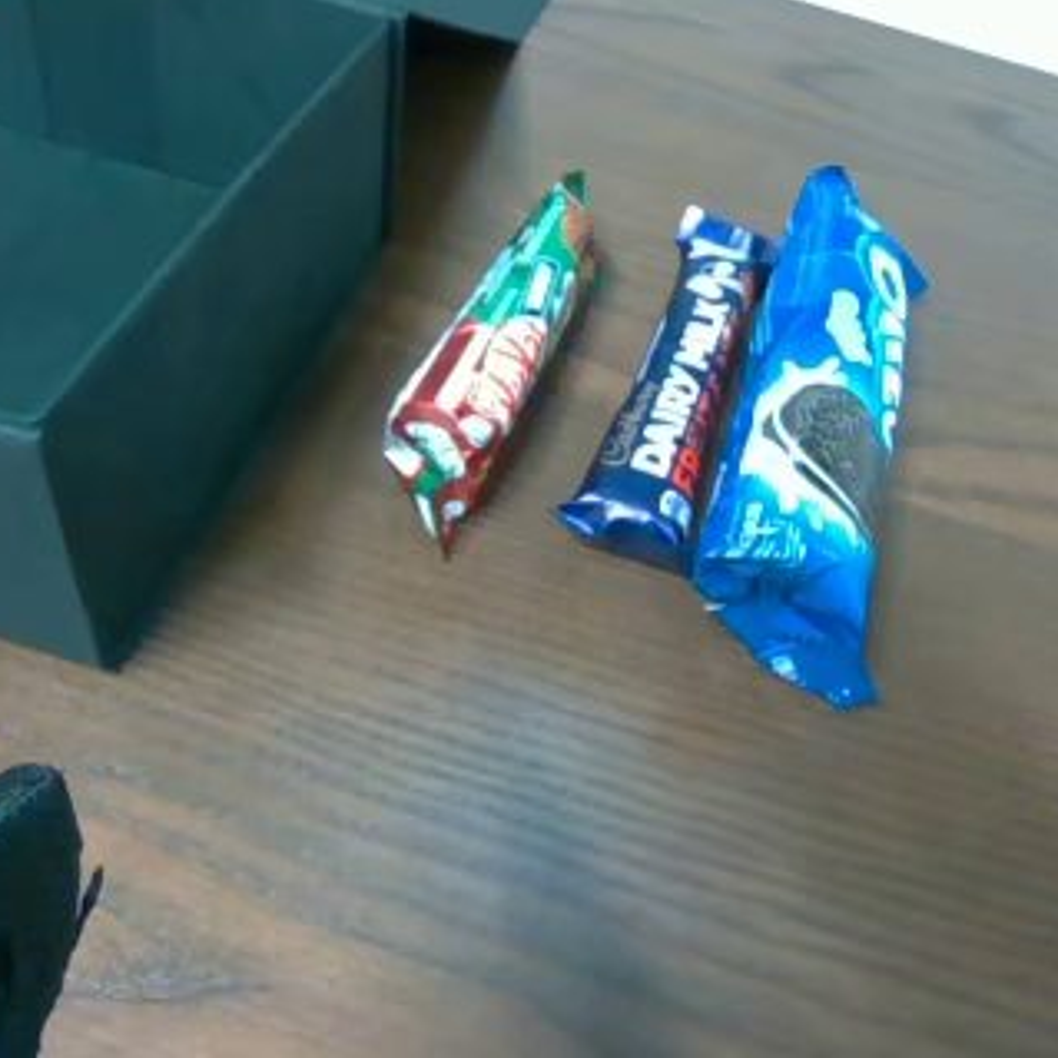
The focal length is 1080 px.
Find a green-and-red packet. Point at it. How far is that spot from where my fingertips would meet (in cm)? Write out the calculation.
Where the fingertips would meet: at (581, 851), depth ≈ 9.5 cm
Green-and-red packet: at (465, 393), depth ≈ 28.4 cm
Forward = object depth − fingertip depth = 28.4 − 9.5 = 18.9 cm
Right of the fingertips ≈ -3.1 cm
Down from the fingertips ≈ -5.1 cm
Distance = √(forward² + right² + down²) = √(18.9² + (-3.1)² + (-5.1)²) = 19.8 cm
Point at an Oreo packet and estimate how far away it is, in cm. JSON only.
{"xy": [810, 439], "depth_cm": 27.1}
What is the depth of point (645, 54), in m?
0.491
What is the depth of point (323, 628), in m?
0.260
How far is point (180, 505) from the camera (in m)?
0.256
